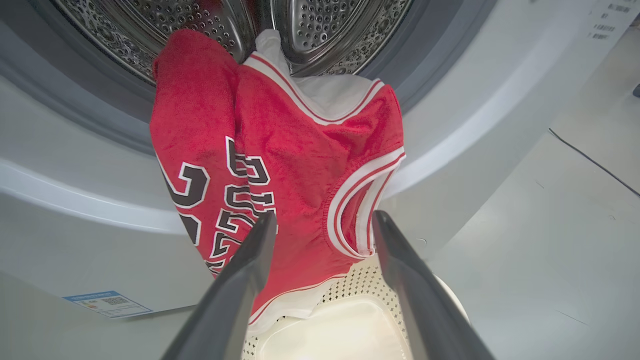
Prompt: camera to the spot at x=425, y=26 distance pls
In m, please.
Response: 0.170

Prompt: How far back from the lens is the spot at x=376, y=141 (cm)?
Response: 19.6

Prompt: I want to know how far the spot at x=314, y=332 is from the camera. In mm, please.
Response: 365

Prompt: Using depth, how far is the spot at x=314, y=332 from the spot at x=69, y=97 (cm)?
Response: 38.8

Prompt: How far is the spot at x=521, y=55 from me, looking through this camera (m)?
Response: 0.178

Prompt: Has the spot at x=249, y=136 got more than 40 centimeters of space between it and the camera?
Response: No

